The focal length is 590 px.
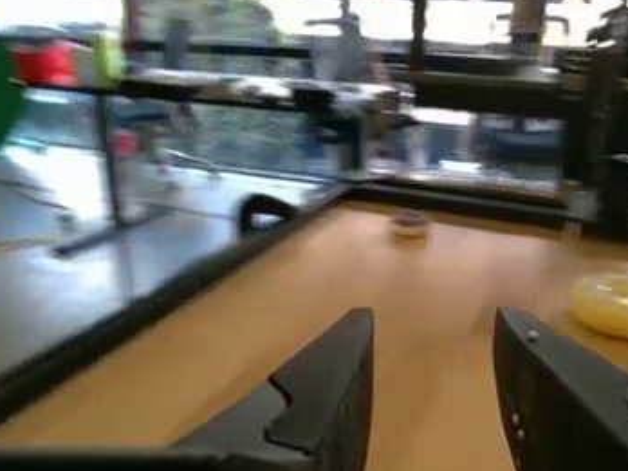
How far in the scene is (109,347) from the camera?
45.1 cm

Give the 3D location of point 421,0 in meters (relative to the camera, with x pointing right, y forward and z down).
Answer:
(0.230, 1.227, -0.502)

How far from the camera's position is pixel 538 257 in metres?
0.613

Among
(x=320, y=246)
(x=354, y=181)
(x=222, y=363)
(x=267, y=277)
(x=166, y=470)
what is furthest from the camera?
(x=354, y=181)

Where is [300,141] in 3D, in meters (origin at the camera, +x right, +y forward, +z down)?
(-0.069, 3.416, -0.543)

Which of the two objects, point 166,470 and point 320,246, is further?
point 320,246

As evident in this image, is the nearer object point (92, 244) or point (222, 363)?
point (222, 363)

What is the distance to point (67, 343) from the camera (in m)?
0.433

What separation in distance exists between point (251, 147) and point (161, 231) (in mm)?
768

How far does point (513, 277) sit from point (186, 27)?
3.280 meters

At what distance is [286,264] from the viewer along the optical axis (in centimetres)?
59.9

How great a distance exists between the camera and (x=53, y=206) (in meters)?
3.543

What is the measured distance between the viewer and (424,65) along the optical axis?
1276 mm

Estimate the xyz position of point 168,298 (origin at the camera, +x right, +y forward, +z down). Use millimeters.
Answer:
(-119, 506, 53)

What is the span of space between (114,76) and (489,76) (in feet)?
5.822

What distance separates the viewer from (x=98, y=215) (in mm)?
3387

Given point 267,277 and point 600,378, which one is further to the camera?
point 267,277

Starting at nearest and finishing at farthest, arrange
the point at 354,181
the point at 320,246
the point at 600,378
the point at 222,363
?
the point at 600,378, the point at 222,363, the point at 320,246, the point at 354,181

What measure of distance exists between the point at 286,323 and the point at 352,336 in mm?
399

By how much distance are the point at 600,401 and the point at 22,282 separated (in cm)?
289.0

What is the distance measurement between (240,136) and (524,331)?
358.7 cm

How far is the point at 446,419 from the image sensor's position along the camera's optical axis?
1.203ft

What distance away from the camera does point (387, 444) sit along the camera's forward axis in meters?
0.347
